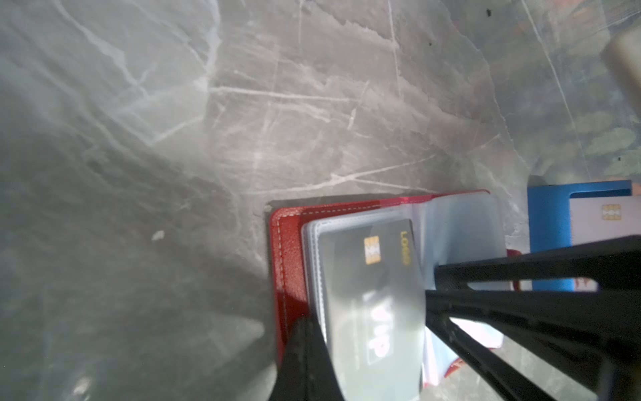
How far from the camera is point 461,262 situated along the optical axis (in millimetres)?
135

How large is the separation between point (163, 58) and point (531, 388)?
0.598ft

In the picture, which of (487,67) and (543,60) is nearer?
(487,67)

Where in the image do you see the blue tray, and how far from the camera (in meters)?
(548, 226), 0.187 meters

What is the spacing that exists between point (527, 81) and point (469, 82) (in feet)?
0.27

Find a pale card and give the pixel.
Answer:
(597, 222)

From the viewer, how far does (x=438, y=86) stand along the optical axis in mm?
135

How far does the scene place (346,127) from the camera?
10.5 cm

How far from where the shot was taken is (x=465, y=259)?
13.6 centimetres

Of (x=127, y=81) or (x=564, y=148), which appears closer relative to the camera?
(x=127, y=81)

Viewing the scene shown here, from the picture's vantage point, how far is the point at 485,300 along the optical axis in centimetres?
9.6

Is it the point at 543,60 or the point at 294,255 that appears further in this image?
the point at 543,60

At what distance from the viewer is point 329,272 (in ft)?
0.30

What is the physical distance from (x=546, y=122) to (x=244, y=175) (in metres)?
0.27

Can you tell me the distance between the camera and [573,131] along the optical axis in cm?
22.7

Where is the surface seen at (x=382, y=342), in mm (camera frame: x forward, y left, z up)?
(103, -34, -60)

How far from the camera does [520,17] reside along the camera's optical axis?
0.597 ft

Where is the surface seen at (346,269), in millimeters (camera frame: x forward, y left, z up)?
(95, -16, -27)

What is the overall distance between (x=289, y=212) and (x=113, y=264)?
0.191 ft
